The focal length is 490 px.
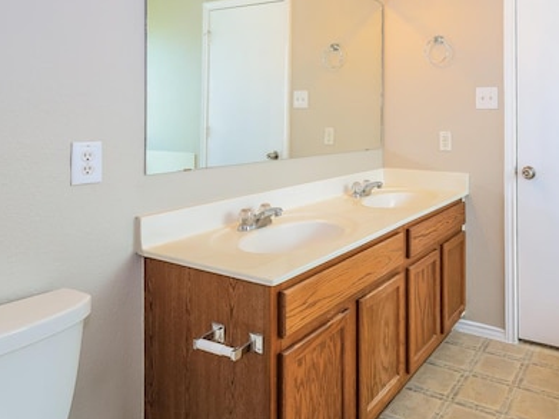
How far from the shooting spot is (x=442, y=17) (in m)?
2.55

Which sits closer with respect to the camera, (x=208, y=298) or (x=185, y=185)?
(x=208, y=298)

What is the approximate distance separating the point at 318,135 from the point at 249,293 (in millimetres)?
1235

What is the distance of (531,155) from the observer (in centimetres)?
233

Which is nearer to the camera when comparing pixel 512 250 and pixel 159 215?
pixel 159 215

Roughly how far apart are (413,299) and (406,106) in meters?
1.23

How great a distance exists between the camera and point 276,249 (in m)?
1.79

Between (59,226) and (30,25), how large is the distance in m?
0.50

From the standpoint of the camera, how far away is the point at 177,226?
1.64 meters

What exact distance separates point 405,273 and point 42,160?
1312 millimetres

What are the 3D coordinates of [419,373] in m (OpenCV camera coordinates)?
(0.67, 0.79, 2.26)

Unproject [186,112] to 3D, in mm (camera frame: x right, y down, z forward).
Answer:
(-302, -325, 1699)

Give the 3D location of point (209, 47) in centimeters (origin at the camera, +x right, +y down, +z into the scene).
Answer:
(-24, -57, 178)

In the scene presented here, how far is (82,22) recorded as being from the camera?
54.4 inches

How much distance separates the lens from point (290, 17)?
214 cm

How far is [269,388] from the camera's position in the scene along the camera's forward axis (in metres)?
1.26

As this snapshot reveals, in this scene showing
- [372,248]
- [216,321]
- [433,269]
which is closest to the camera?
[216,321]

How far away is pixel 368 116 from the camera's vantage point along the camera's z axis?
271 centimetres

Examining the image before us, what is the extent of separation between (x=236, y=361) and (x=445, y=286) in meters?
1.36

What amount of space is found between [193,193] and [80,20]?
23.8 inches

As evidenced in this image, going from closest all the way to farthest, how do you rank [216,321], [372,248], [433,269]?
[216,321] → [372,248] → [433,269]

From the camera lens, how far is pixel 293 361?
52.0 inches
